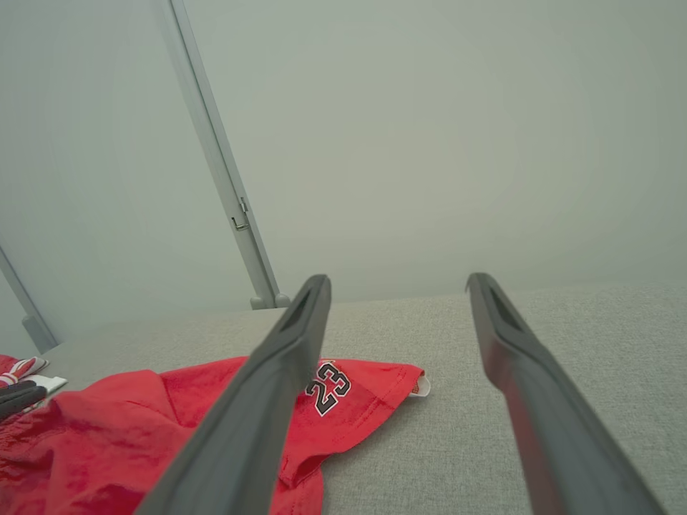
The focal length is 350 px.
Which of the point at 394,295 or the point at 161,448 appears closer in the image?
the point at 161,448

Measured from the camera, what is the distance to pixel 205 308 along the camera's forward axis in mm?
989

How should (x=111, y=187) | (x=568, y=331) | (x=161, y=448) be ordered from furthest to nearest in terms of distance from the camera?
(x=111, y=187), (x=568, y=331), (x=161, y=448)

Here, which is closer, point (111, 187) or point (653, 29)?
point (653, 29)

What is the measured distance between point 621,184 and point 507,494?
552 mm

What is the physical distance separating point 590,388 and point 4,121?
52.75 inches

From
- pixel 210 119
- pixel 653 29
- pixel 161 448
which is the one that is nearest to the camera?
pixel 161 448

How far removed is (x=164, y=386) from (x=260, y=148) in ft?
1.829

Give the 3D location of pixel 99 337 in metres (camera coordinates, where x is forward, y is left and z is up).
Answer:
(0.614, 0.389, -0.130)

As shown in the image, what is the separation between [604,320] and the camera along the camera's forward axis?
317 mm

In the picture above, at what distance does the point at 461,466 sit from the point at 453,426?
3.2 centimetres

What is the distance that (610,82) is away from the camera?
479mm

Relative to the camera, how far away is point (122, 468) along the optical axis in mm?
243

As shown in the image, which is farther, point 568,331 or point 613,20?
point 613,20

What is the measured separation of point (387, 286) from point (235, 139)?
44.6 cm

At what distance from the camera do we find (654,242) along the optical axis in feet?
1.755

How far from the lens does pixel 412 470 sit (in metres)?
0.230

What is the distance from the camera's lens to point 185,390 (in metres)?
0.312

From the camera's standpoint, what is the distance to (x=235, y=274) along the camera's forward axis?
2.982 feet

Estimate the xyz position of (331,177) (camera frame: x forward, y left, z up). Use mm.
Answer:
(722, 20, 162)

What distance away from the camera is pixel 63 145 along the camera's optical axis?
926 millimetres

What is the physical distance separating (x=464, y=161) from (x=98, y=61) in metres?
0.797

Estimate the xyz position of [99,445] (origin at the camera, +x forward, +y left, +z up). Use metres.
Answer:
(0.256, 0.164, -0.128)
